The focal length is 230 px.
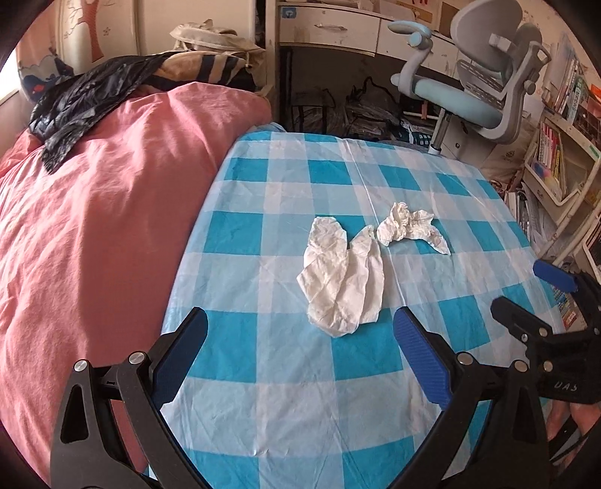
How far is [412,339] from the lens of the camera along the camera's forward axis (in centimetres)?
8.9

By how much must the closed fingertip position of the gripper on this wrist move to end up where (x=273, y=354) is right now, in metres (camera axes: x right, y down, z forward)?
(-0.019, 0.045, 0.026)

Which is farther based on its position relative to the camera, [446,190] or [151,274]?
[446,190]

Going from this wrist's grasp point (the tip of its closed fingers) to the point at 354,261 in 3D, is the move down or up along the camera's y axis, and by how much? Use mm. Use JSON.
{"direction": "up", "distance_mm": 20}

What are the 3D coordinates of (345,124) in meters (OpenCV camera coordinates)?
(0.267, -0.694, 1.189)

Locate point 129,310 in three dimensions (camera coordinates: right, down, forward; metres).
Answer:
(-0.147, 0.056, 0.156)

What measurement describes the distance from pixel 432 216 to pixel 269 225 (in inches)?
7.79

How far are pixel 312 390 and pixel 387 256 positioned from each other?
5.74 inches

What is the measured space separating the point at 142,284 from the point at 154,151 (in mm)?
186

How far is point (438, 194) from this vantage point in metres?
0.301

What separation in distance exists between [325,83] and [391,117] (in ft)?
1.569

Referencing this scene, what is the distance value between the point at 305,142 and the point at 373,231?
0.204m

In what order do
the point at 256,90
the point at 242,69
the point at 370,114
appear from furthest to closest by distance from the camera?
the point at 370,114 → the point at 256,90 → the point at 242,69

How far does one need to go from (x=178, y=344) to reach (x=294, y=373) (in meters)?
0.098

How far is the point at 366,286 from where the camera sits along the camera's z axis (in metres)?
0.191

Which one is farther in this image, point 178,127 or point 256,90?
point 256,90

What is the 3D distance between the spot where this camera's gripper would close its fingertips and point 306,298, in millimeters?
59

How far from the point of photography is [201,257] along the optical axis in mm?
205

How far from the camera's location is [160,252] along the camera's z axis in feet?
0.663

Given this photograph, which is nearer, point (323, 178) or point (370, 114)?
point (323, 178)

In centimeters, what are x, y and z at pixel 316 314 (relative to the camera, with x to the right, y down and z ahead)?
(1.3, 5.2, 16.9)

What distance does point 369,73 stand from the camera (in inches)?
45.01

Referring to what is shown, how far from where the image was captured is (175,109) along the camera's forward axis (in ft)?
1.096

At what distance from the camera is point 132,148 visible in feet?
0.821

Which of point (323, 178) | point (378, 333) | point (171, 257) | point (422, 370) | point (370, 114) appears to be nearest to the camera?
point (422, 370)

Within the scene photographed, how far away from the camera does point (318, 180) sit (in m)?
0.293

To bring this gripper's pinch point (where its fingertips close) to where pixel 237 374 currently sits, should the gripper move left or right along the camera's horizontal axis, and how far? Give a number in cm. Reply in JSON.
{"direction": "left", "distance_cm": 4.3}
